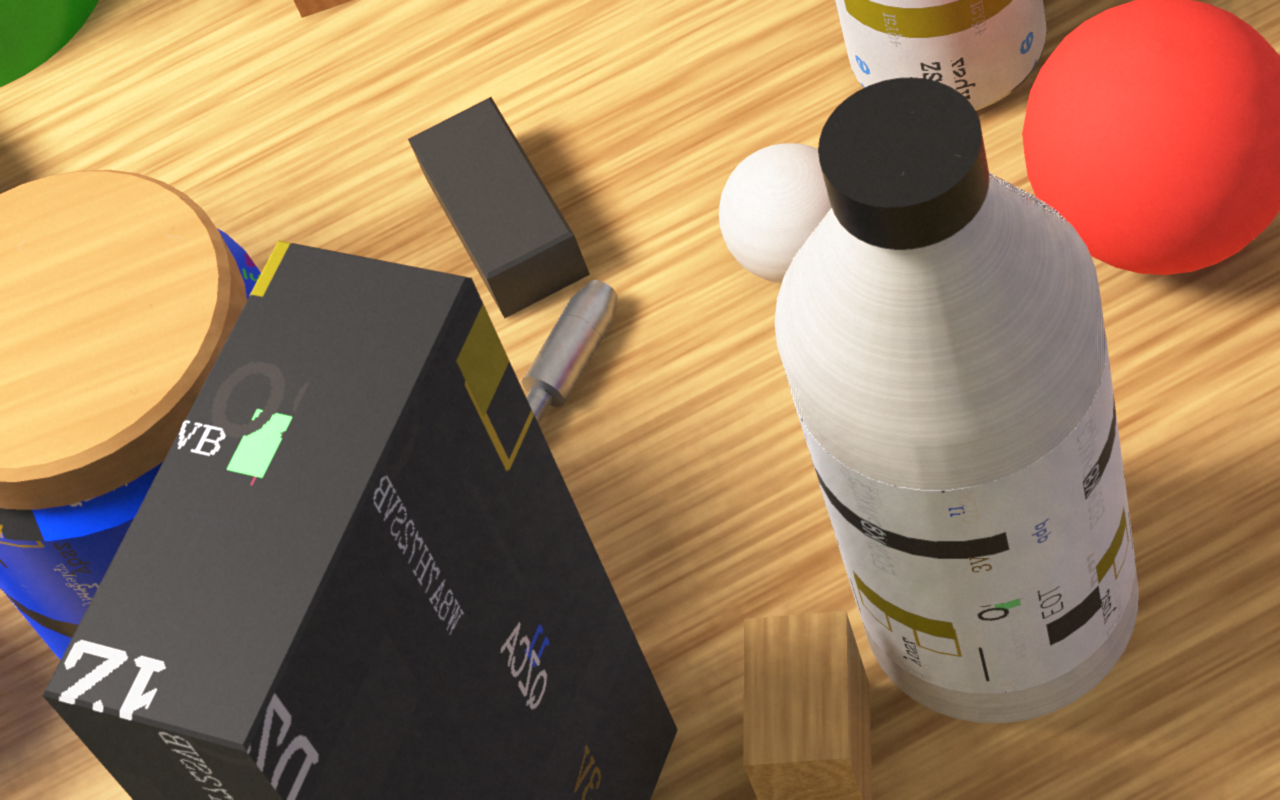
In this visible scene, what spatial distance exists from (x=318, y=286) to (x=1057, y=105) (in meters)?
0.221

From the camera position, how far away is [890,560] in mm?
565

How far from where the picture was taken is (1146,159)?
2.047 feet

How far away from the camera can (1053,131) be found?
63.8cm

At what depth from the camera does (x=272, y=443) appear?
1.547 feet

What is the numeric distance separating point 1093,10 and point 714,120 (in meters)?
0.105

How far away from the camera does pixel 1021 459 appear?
528 mm

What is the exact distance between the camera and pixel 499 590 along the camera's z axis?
52.1cm

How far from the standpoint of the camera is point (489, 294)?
71.5cm

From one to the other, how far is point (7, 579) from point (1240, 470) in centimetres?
28.4

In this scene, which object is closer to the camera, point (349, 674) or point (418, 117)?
point (349, 674)

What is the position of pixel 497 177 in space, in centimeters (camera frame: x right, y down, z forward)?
(-3.7, -5.8, 71.1)

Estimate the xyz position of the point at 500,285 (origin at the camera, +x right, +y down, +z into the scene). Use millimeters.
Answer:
(-36, -30, 698)

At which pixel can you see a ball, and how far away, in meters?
[773,207], 0.669 meters

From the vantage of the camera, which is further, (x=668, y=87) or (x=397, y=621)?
(x=668, y=87)

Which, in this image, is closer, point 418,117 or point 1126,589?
point 1126,589

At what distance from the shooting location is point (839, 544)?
591 mm

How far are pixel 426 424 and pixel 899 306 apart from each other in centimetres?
9.3
